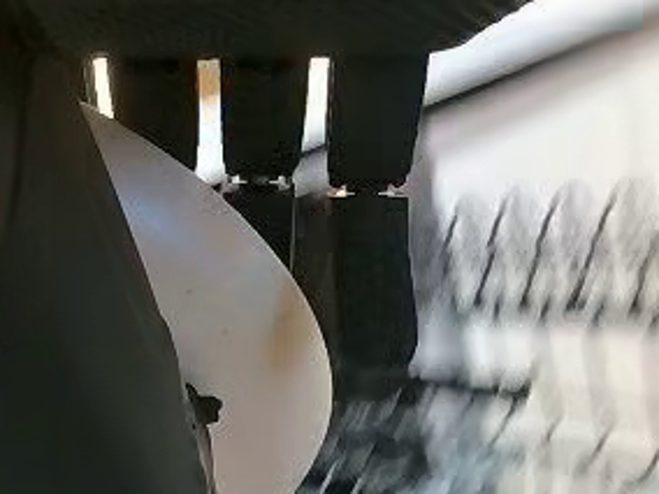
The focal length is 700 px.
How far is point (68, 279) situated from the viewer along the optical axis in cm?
5.9

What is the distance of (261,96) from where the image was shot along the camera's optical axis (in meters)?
0.144

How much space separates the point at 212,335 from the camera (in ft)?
0.358

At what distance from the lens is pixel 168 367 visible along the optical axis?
0.075 metres

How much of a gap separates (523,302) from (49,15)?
589 mm

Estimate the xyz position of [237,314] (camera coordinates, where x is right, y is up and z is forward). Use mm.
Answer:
(-15, -11, 112)

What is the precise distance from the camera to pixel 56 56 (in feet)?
0.198

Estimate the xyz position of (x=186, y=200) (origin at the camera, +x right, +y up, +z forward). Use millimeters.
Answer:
(-22, 7, 109)

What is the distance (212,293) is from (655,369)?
52.7 centimetres

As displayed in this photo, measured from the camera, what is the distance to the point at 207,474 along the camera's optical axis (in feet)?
0.288

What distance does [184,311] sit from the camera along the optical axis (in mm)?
106

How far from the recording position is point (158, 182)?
106 millimetres

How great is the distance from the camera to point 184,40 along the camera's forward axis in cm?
7.7

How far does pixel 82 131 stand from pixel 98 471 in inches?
1.28

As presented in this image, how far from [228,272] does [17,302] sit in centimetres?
5.8

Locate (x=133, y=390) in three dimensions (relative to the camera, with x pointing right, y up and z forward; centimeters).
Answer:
(-1.9, -1.4, 6.7)

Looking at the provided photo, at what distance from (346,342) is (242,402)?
0.031 meters
